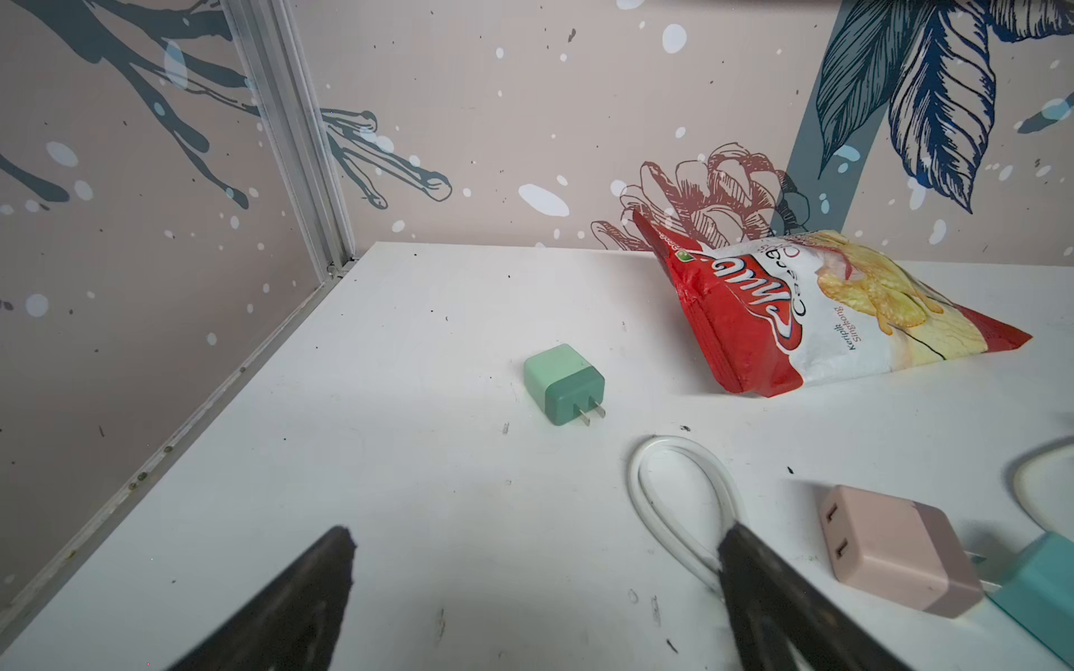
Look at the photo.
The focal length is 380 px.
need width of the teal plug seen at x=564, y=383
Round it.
5 cm
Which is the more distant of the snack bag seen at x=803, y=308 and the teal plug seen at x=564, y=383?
the snack bag
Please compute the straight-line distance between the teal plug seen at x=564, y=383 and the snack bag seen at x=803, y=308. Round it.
21 cm
